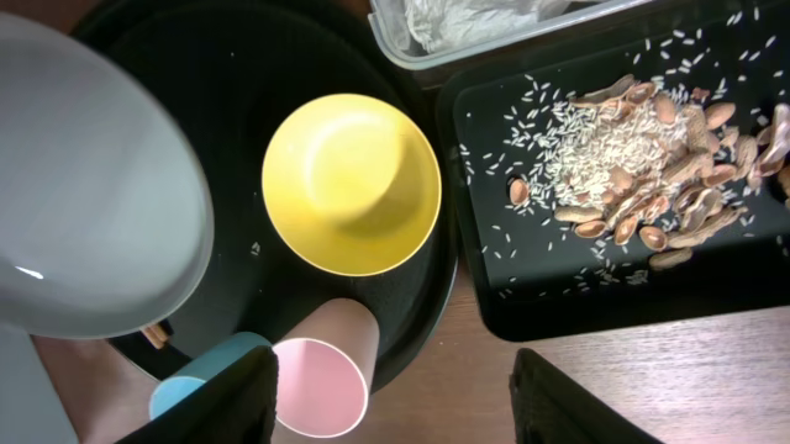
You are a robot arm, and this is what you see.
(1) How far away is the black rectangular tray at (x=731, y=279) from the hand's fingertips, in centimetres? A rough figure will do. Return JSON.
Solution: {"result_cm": 30}
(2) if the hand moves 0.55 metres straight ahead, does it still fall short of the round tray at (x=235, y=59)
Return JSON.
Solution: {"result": false}
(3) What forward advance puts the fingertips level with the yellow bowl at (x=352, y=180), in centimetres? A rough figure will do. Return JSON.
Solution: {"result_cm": 22}
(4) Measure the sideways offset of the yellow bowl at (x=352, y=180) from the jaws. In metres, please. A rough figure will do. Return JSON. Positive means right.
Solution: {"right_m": -0.03}
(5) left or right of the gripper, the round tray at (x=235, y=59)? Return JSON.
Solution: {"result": "left"}
